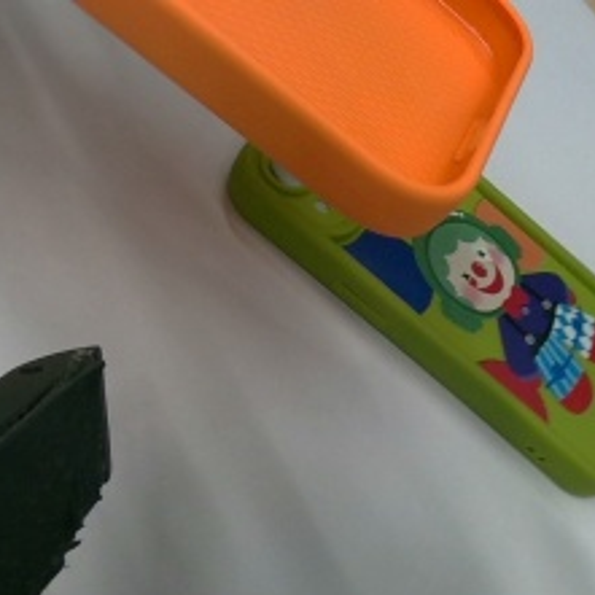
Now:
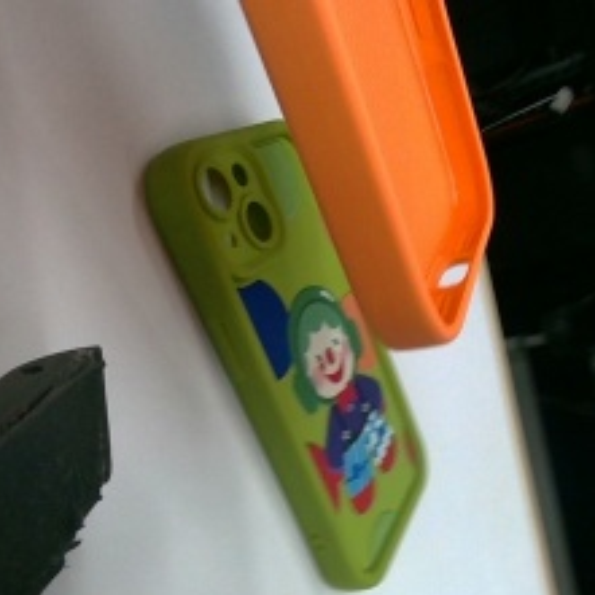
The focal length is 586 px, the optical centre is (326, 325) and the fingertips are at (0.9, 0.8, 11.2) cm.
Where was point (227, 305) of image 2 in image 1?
[337, 265]
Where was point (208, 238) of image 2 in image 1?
[293, 214]
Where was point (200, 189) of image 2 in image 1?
[270, 178]
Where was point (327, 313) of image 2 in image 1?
[460, 231]
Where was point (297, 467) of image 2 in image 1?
[478, 387]
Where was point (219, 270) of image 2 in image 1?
[314, 237]
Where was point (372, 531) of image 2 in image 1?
out of view
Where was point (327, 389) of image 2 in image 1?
[487, 302]
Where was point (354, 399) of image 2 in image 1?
[527, 301]
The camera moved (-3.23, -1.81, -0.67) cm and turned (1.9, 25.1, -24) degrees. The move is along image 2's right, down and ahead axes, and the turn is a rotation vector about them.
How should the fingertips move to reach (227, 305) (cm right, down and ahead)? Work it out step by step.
Same point in image 1: (337, 265)
Lens distortion: small
Without the rotation = (337, 265) rotated by (-1.9, -25.1, 24) degrees = (96, 234)
Parallax in x = 96 - 227 = -131 px
Pixels from centre = 96 - 326 = -230 px
Depth = (focal length * move right - pixels from centre * move ahead) / parallax = (586 * (-3.23) - (-230) * (-0.67)) / (-131) = (-1892.78 - 154.1) / (-131) = -2046.88 / (-131) = 15.6 cm
Right of the camera = (x - centre x) * depth / focal length = (227 - 326) * 15.6 / 586 = -2.6 cm
Down from the camera = (y - centre y) * depth / focal length = (305 - 325) * 15.6 / 586 = -0.5 cm
From the fingertips = (right, down, depth) - fingertips = (-2.6, -0.5, 15.6) - (0.9, 0.8, 11.2) = (-3.5, -1.3, 4.4) cm
Would the fingertips close on that exact spot? no
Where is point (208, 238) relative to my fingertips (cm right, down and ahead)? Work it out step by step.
Same point in image 1: (293, 214)
Lens distortion: small
Without the rotation = (293, 214) rotated by (-1.9, -25.1, 24) degrees = (73, 161)
Parallax in x = 73 - 208 = -135 px
Pixels from centre = 73 - 326 = -253 px
Depth = (focal length * move right - pixels from centre * move ahead) / parallax = (586 * (-3.23) - (-253) * (-0.67)) / (-135) = (-1892.78 - 169.51) / (-135) = -2062.29 / (-135) = 15.3 cm
Right of the camera = (x - centre x) * depth / focal length = (208 - 326) * 15.3 / 586 = -3.1 cm
Down from the camera = (y - centre y) * depth / focal length = (238 - 325) * 15.3 / 586 = -2.3 cm
From the fingertips = (right, down, depth) - fingertips = (-3.1, -2.3, 15.3) - (0.9, 0.8, 11.2) = (-4.0, -3.1, 4.1) cm
Would the fingertips close on that exact spot? no
